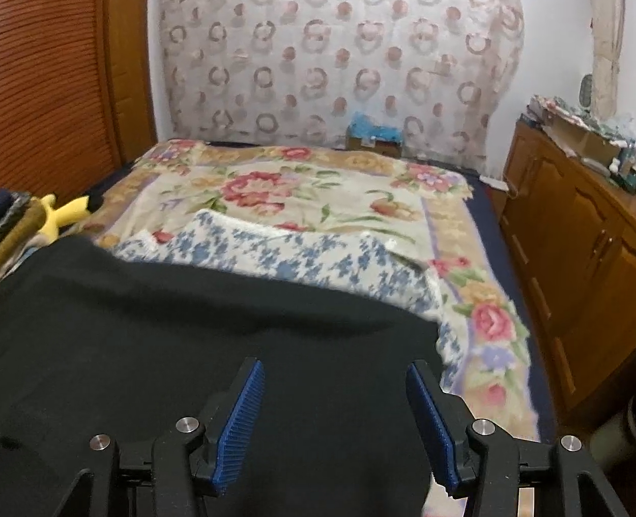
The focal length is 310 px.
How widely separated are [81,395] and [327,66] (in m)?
1.94

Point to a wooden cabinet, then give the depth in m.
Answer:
(598, 262), 0.787 m

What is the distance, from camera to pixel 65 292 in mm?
266

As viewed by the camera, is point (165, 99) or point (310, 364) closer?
point (310, 364)

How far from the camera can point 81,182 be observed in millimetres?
981

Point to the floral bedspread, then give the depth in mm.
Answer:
[323, 191], 1037 mm

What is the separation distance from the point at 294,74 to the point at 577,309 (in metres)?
1.92

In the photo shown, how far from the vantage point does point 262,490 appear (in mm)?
132

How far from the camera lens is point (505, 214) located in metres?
1.73

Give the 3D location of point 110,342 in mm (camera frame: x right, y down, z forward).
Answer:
(-182, 68, 222)

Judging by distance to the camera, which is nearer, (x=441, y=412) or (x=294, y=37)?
(x=441, y=412)

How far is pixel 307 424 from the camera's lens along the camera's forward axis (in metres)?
0.16

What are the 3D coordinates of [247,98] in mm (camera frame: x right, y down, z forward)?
(-466, -1049, 1828)

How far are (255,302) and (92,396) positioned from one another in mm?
159

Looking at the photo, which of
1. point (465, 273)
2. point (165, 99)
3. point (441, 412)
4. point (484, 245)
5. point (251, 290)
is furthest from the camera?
point (165, 99)

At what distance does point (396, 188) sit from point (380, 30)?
1128mm

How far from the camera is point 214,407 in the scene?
83 mm

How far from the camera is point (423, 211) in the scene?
96.6cm

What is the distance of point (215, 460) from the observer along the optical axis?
0.204 feet
